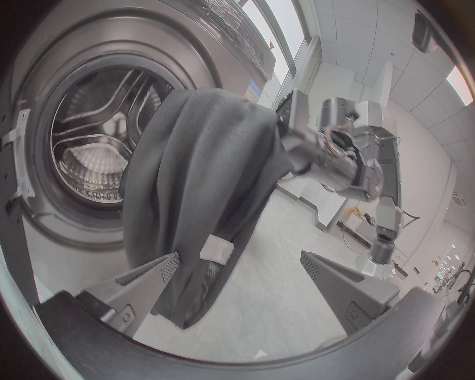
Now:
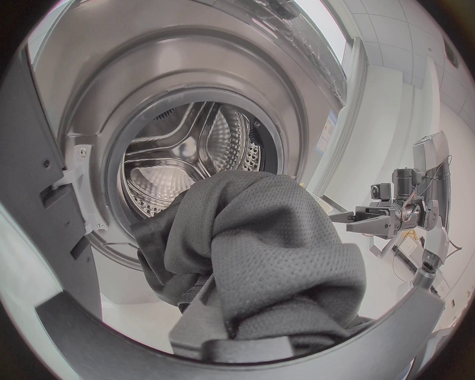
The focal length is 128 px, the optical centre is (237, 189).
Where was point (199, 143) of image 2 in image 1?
[129, 118]
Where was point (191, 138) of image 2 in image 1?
[120, 113]
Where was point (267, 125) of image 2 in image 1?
[175, 85]
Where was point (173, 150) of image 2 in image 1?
[103, 126]
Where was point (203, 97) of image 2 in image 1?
[116, 62]
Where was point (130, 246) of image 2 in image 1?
[55, 216]
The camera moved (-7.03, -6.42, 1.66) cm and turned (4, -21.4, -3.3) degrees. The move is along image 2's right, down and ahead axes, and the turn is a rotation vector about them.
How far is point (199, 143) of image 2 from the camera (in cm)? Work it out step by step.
In image 1: (129, 118)
Lens distortion: too large to triangulate
Depth ≈ 41.8 cm
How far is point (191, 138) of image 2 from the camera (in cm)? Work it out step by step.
In image 1: (120, 113)
Lens distortion: too large to triangulate
Depth ≈ 39.6 cm
